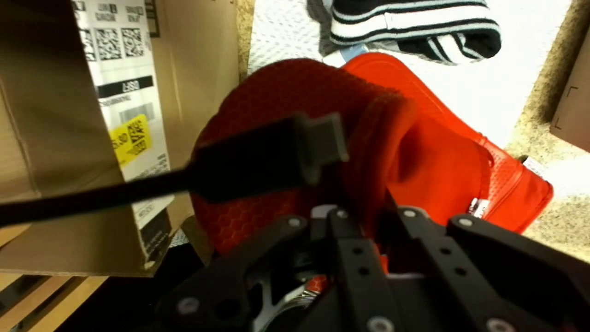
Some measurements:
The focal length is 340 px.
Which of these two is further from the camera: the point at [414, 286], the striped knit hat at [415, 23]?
The striped knit hat at [415, 23]
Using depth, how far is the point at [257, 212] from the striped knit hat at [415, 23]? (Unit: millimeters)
About 311 millimeters
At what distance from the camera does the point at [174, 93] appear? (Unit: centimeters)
About 27.6 centimeters
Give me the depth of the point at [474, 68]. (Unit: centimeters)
About 43.3 centimeters
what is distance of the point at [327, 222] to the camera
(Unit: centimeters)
About 12.9 centimeters
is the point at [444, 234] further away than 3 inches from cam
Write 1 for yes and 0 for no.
1
